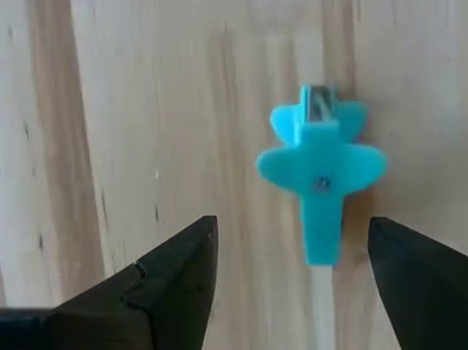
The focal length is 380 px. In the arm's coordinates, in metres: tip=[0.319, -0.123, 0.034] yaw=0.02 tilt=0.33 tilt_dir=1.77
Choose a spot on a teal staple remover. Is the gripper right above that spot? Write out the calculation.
Teal staple remover: at (321, 177)
Spot straight below the gripper: (291, 222)
Gap right in the image: about 0.007 m
Gap up in the image: about 0.018 m
Image right, in the arm's axes = (cos(yaw), sin(yaw)) = (cos(0.02), sin(0.02)) = (1.000, 0.020)
Image up, in the arm's axes = (-sin(yaw), cos(yaw)) = (-0.020, 1.000)
Move = gap right * image right + gap up * image up = 0.007 * (1.000, 0.020) + 0.018 * (-0.020, 1.000) = (0.007, 0.018) m
New position = tip + move = (0.319, -0.123) + (0.007, 0.018) = (0.326, -0.105) m
Distance to move = sqrt(0.007^2 + 0.018^2) = 0.019 m
Lined up (within 0.02 m)? 0.019 < 0.02, so yes
